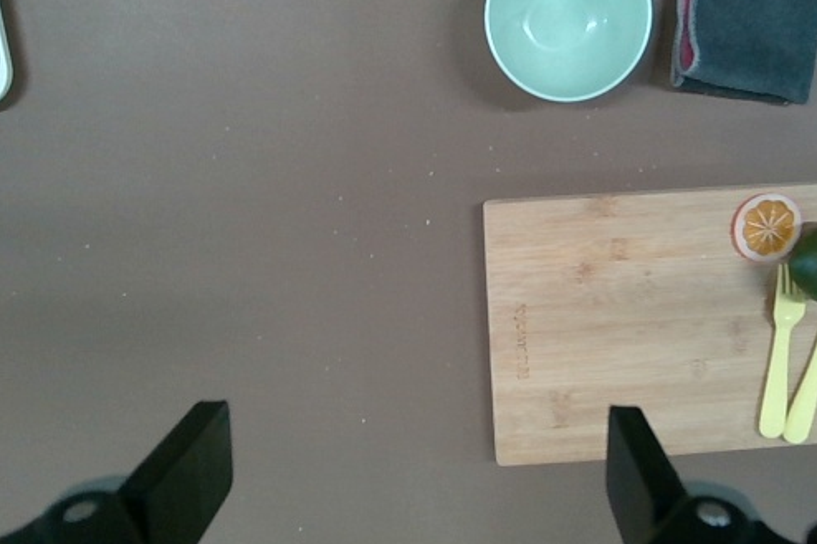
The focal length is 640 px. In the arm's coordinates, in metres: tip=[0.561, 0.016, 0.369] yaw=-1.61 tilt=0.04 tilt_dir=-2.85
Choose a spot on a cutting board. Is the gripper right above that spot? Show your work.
Cutting board: pixel (625, 301)
Where the gripper would land: (443, 190)
Offset right in the picture ≈ 0.151 m
Offset up in the picture ≈ -0.094 m
Picture right, in the arm's axes = (cos(yaw), sin(yaw)) = (cos(-1.61), sin(-1.61)) = (-0.039, -0.999)
Picture up, in the arm's axes = (-sin(yaw), cos(yaw)) = (0.999, -0.039)
Move = offset right · picture right + offset up · picture up = 0.151 · (-0.039, -0.999) + (-0.094) · (0.999, -0.039) = (-0.100, -0.147) m
New position = tip + move = (0.561, 0.016) + (-0.100, -0.147) = (0.461, -0.131) m
Length of the move = √((-0.100)² + (-0.147)²) = 0.178 m
Lined up (within 0.02 m)? 0.178 ≥ 0.02, so no
